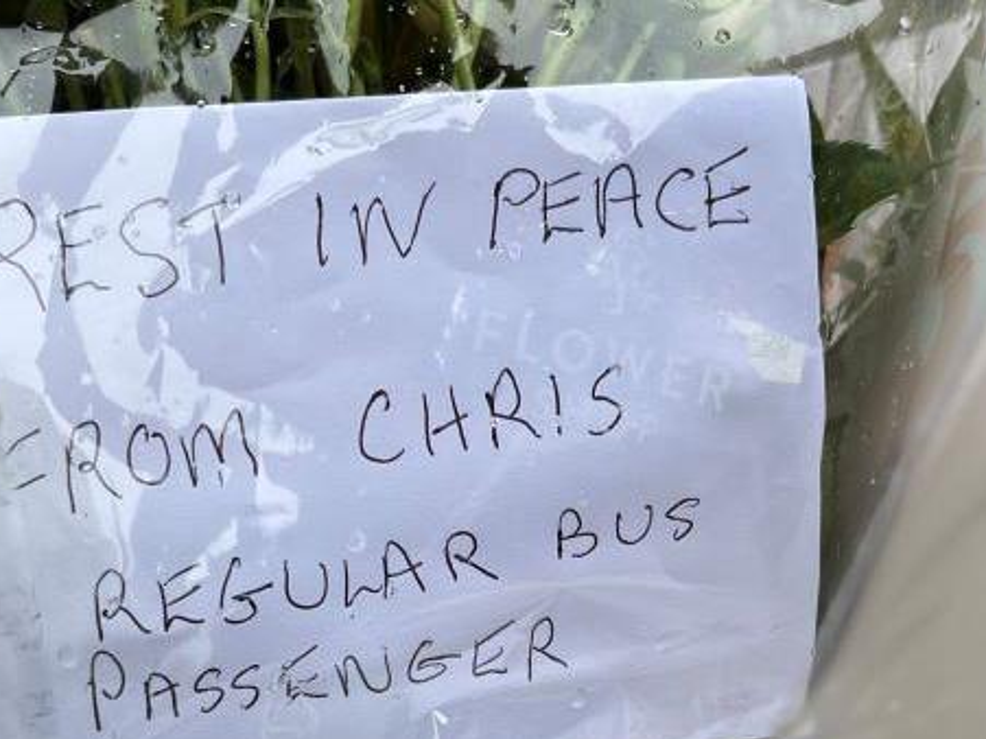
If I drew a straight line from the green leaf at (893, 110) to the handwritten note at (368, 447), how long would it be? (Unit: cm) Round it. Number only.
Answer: 11
